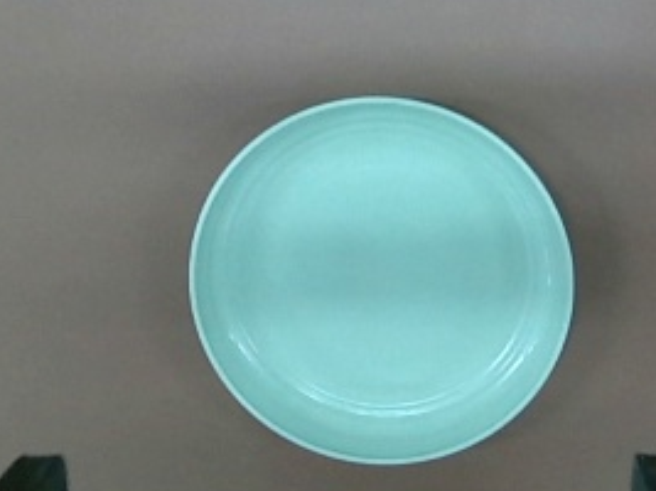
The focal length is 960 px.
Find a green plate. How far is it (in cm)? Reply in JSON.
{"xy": [382, 271], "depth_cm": 51.4}
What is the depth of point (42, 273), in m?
0.530
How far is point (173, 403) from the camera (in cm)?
54.0
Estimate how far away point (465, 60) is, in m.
0.496
